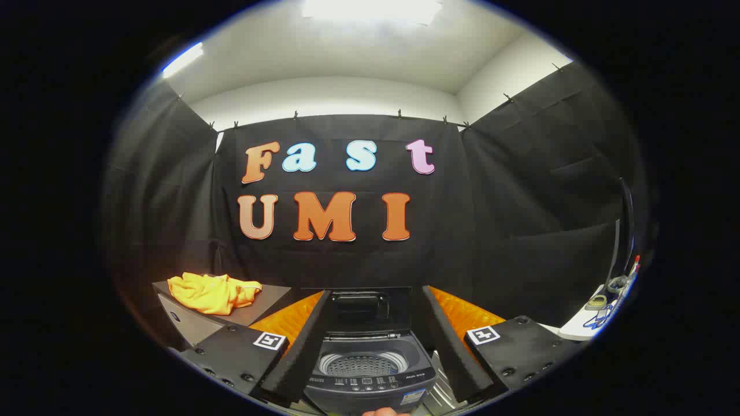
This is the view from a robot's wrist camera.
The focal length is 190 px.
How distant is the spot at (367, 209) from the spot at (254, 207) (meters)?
Around 0.787 m.
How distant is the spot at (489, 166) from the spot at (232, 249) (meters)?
Around 2.022 m.
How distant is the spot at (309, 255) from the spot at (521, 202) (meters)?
Around 1.359 m.
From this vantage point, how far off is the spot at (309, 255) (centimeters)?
It's about 109.9 cm away.
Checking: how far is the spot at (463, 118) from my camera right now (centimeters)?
Approximately 171.3 cm.
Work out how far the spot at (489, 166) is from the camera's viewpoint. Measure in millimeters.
Its depth is about 1152 mm.
